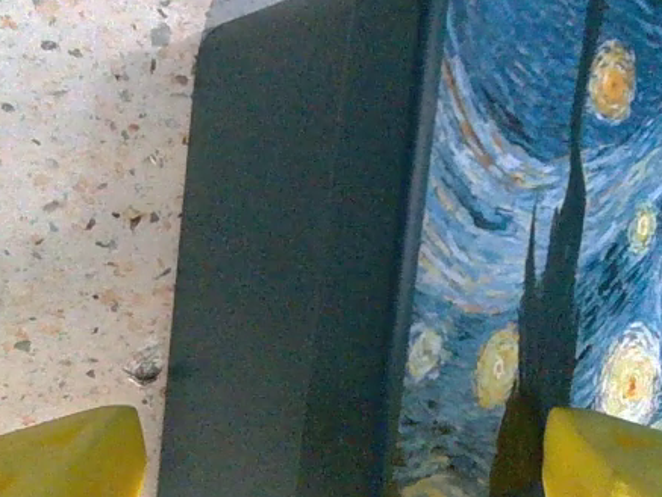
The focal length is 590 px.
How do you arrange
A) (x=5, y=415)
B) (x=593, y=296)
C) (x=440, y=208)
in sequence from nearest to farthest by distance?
(x=440, y=208)
(x=593, y=296)
(x=5, y=415)

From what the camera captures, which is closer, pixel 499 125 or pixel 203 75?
pixel 499 125

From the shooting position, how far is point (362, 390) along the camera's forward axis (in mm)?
74

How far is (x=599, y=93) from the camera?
0.09 meters

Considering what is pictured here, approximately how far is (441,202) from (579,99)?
32 millimetres

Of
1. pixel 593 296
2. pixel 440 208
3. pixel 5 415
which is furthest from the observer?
pixel 5 415

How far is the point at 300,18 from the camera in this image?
0.297ft

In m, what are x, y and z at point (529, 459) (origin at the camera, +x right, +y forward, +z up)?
(0.029, 0.089, -0.031)

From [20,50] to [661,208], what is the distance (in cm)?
12.0

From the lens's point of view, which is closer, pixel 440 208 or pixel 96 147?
pixel 440 208

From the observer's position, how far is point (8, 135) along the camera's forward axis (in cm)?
10.9

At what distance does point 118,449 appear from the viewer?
86 millimetres

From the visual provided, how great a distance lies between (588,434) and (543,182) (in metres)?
0.04

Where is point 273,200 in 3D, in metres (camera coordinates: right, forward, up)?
(-0.009, 0.095, 0.008)

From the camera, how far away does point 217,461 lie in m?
0.11

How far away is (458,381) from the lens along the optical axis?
0.08m

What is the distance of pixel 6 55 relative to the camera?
0.350ft

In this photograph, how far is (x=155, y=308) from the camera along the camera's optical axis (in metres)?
0.13

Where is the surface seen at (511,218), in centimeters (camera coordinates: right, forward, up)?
(2.4, 7.9, 0.4)

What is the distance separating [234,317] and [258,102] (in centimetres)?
3.8

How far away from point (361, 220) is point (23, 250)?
0.07m

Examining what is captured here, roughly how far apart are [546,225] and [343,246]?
0.03 meters

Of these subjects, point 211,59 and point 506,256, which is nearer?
point 506,256
